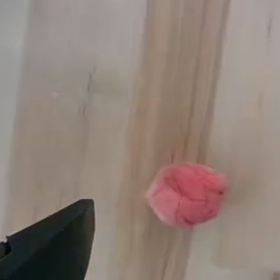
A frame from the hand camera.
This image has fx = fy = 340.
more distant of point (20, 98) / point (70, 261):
Point (20, 98).
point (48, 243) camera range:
0.075m.
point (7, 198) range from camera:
0.164m.
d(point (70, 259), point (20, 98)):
0.100m.
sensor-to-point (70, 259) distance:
0.086m.
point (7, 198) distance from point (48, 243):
0.099m.
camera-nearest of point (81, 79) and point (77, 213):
Point (77, 213).
